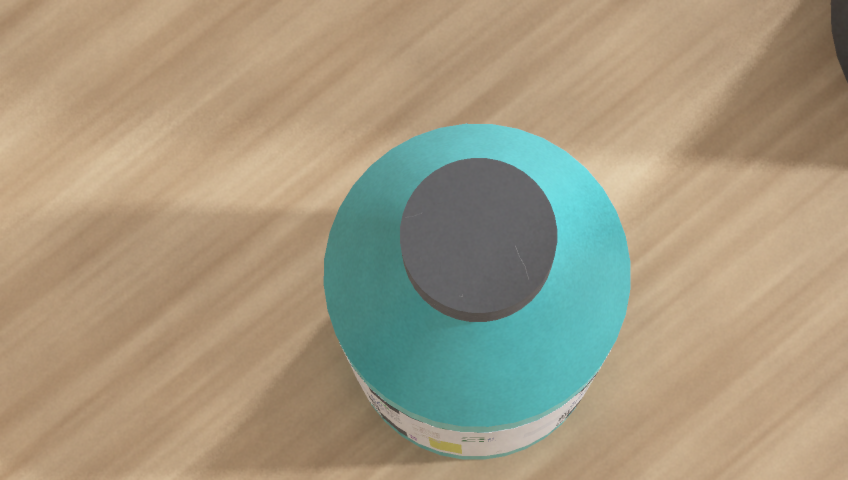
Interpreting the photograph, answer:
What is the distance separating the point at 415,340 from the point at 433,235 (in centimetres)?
3.3

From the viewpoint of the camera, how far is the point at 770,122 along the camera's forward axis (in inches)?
20.88

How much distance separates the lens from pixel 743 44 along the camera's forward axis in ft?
1.753

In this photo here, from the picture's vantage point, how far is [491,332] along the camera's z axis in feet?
1.286

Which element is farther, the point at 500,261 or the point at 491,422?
the point at 491,422

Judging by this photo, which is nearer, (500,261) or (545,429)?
(500,261)

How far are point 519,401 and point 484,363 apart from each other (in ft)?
0.051

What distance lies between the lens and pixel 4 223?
20.85 inches

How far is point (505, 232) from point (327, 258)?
0.058 metres

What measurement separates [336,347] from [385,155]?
0.110 metres

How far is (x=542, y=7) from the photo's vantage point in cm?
53.7

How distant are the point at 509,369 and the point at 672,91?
0.155 metres

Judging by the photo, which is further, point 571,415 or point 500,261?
point 571,415

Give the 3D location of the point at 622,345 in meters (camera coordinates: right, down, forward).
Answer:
(0.052, 0.028, 0.521)

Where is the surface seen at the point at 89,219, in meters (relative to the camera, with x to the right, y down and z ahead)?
(-0.090, -0.005, 0.529)

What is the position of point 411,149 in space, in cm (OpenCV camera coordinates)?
(-0.3, -1.9, 41.9)

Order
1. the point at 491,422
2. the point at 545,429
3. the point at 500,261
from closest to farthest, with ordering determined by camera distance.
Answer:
the point at 500,261, the point at 491,422, the point at 545,429

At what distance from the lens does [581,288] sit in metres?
0.402

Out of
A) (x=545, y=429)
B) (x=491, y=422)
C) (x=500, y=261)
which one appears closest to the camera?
(x=500, y=261)

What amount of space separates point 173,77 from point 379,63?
0.184ft

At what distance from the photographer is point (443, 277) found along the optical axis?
0.373 meters

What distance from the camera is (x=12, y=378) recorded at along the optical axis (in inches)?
20.56

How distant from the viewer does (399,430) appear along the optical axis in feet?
1.629
